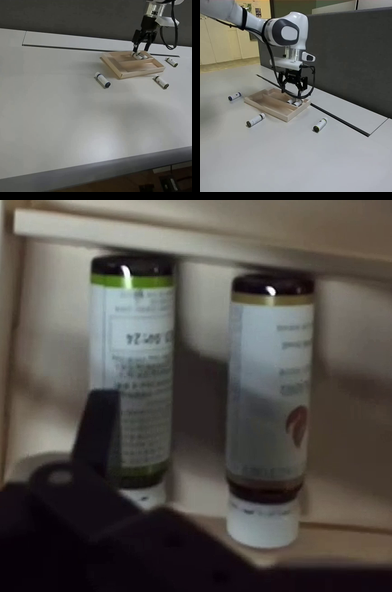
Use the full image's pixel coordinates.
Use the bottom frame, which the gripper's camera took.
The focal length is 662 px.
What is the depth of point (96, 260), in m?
0.184
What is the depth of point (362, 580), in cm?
9.4
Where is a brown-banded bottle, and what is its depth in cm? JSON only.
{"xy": [267, 384], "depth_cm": 18.5}
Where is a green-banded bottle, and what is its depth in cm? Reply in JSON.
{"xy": [144, 330], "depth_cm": 18.1}
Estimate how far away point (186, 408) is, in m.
0.209
